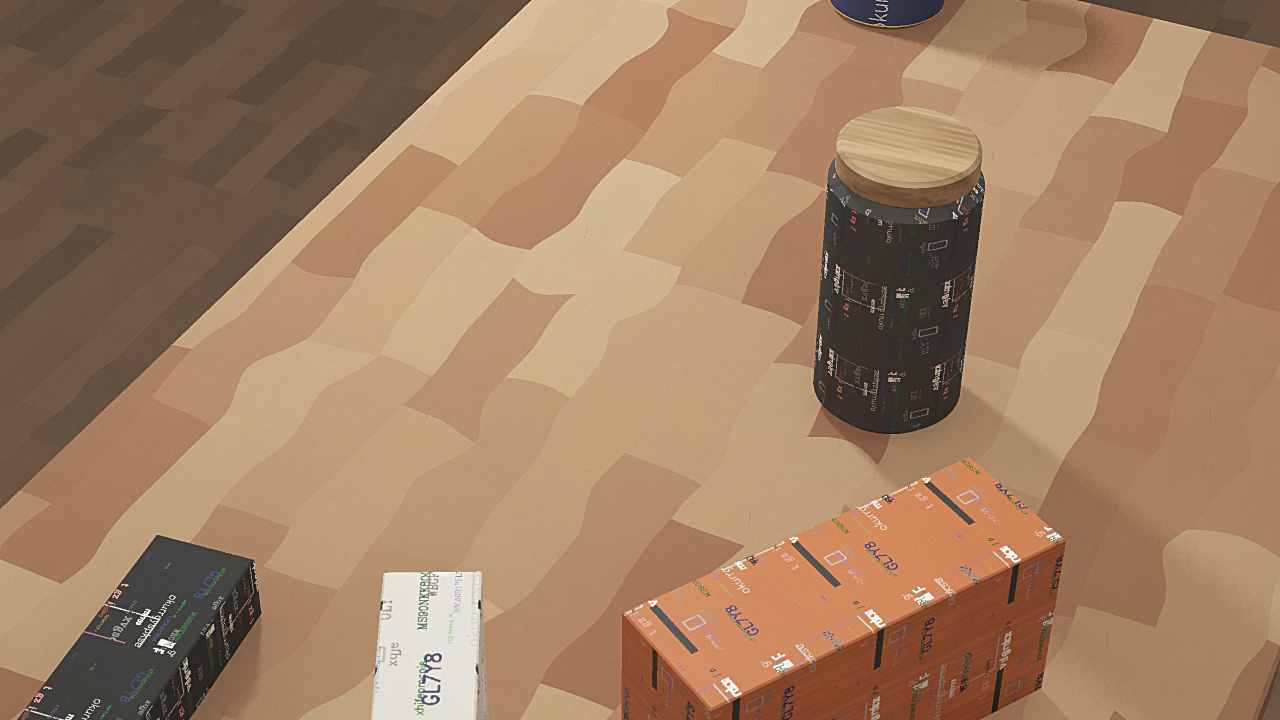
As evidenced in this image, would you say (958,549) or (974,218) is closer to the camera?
(958,549)

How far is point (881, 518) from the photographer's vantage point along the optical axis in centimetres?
98.6

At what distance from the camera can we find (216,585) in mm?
1030

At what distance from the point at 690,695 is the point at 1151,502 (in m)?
0.321

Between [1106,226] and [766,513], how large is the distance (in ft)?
1.026

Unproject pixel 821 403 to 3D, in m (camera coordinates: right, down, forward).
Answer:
(0.091, 0.022, 1.177)

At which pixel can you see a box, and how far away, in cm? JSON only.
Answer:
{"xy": [860, 616], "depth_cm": 94.1}

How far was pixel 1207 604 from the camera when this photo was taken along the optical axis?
1.076 meters

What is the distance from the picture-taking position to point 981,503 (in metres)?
0.994

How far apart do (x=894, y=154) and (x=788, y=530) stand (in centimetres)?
18.4

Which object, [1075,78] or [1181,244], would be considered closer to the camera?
[1181,244]

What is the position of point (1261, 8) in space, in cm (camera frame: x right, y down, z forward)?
(87.6, -49.6, 330.5)

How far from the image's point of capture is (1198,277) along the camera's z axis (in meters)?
1.274

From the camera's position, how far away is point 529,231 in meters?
1.302

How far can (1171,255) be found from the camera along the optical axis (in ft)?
4.231

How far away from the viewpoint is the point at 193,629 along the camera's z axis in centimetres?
100.9

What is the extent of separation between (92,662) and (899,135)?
0.439 meters
